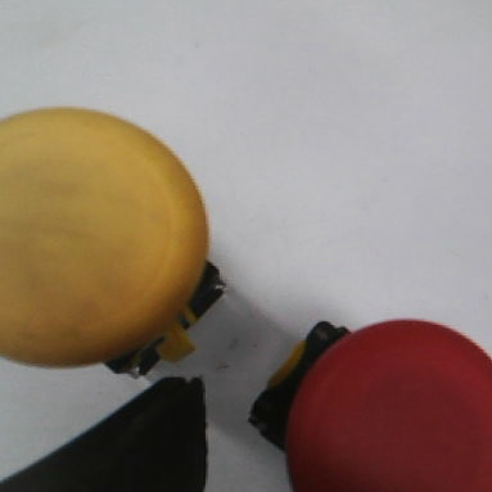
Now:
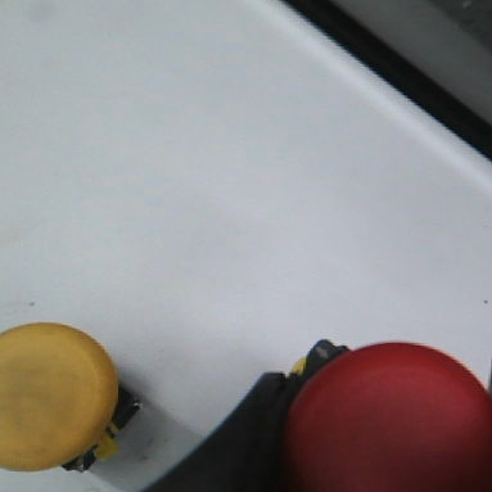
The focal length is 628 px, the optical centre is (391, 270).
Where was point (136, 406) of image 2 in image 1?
[219, 290]
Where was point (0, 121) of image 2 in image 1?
out of view
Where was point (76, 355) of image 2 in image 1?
[139, 169]
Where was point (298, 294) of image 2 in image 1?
[445, 162]
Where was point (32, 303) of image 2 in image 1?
hidden
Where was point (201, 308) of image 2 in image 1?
[311, 166]
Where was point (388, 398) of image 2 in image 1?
moved
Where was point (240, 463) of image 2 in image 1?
on the gripper
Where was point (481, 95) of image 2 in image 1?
out of view
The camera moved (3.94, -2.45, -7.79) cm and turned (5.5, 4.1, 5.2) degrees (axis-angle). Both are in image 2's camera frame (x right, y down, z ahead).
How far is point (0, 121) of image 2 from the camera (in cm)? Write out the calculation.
Same point in image 1: out of view, so can't triangulate
Depth ≈ 24.6 cm
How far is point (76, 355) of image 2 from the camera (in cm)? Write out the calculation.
Same point in image 1: (139, 169)
Lens distortion: small
Without the rotation = (139, 169) rotated by (-5.5, -4.1, -5.2) degrees = (82, 254)
Shift in y = 254 - 355 = -101 px
Pixels from centre = 254 - 270 = -16 px
Depth = (focal length * move down - pixels from centre * move ahead) / shift = (628 * (-2.45) - (-16) * (-7.79)) / (-101) = (-1538.6 - 124.64) / (-101) = -1663.24 / (-101) = 16.5 cm
